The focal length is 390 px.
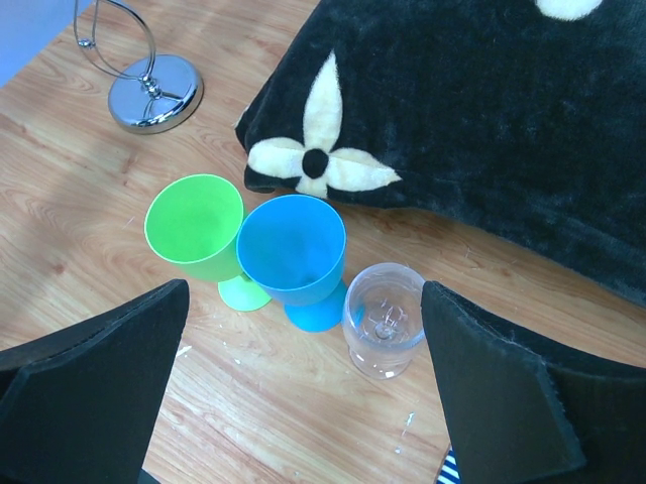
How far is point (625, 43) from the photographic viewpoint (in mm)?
260

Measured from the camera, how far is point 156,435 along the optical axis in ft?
1.35

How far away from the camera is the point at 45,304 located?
48.9 cm

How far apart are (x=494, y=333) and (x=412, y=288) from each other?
20.4 centimetres

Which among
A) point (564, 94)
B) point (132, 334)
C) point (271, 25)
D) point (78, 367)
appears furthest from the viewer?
point (271, 25)

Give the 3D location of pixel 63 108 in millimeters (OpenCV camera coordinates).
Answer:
(-416, -212, 629)

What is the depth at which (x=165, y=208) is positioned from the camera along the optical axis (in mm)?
340

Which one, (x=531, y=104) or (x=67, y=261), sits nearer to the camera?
(x=531, y=104)

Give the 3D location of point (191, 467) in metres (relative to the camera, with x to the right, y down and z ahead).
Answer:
(-0.131, 0.232, 0.396)

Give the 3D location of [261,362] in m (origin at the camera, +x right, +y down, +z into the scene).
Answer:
(-0.064, 0.136, 0.431)

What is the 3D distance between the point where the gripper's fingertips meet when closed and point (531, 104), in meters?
0.24

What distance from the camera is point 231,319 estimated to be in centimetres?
45.6

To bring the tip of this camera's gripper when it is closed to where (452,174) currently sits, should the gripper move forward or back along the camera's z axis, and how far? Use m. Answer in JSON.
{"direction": "forward", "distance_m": 0.182}

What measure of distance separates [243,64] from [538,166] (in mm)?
493

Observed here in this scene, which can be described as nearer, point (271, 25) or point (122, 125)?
point (122, 125)

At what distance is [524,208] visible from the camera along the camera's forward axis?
314 mm

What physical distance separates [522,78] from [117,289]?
48.3 centimetres

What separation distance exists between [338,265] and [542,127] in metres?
0.18

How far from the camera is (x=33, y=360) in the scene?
0.240 ft

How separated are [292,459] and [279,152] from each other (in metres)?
0.30

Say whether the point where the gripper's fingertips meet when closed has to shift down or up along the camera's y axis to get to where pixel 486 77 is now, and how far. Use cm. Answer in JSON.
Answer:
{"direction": "up", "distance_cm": 14.1}

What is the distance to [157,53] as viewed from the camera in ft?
2.16

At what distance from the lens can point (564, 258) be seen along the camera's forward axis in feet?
1.01

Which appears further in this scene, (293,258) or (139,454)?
(293,258)

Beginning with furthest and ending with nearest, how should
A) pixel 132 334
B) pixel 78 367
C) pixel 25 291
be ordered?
pixel 25 291
pixel 132 334
pixel 78 367

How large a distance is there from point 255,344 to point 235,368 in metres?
0.03

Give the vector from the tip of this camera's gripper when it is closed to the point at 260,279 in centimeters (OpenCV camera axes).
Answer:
(-4.0, 1.2, 16.0)
